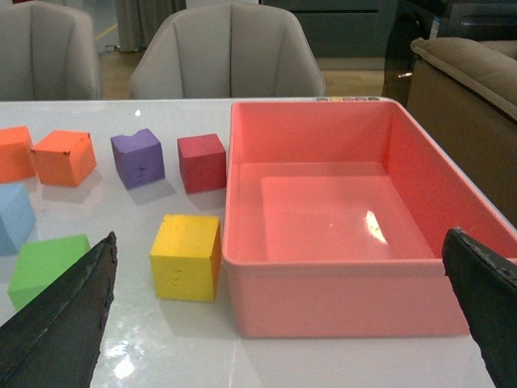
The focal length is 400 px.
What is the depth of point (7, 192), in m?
0.467
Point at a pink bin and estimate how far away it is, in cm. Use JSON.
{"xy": [345, 197], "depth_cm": 54.6}
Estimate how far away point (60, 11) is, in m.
1.058
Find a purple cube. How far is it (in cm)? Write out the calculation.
Location: (138, 151)
Endpoints: (133, 135), (145, 184)
Size in the image = √((145 - 133)² + (184 - 135)²) = 50 px
True size ≈ 7.3 cm
Depth = focal length · true size / size in the image = 400 · 7.3 / 50 = 58.4 cm
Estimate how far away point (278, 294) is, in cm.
32.6
